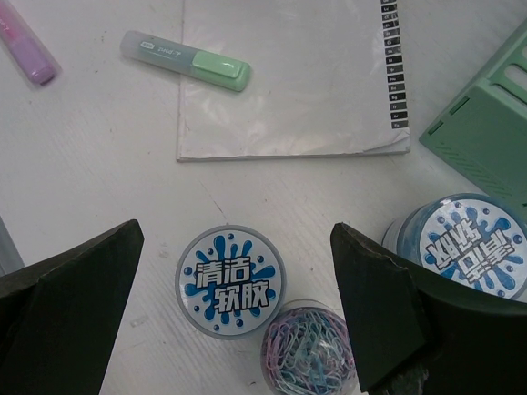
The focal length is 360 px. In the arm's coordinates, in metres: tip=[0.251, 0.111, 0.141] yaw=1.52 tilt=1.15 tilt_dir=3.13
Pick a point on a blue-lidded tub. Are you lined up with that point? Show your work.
Blue-lidded tub: pixel (463, 237)
Where the gripper would land if lowered straight down: (246, 246)
Error right in the image ≈ 0.121 m
Error up in the image ≈ 0.005 m
Image right, in the arm's axes = (cos(yaw), sin(yaw)) = (cos(1.52), sin(1.52)) = (0.051, 0.999)
Image up, in the arm's axes = (-sin(yaw), cos(yaw)) = (-0.999, 0.051)
Move = error right × image right + error up × image up = 0.121 × (0.051, 0.999) + 0.005 × (-0.999, 0.051) = (0.001, 0.121) m
New position = tip + move = (0.251, 0.111) + (0.001, 0.121) = (0.252, 0.232) m
Distance to move = √(0.001² + 0.121²) = 0.121 m
Lined up (within 0.02 m)? 0.121 ≥ 0.02, so no
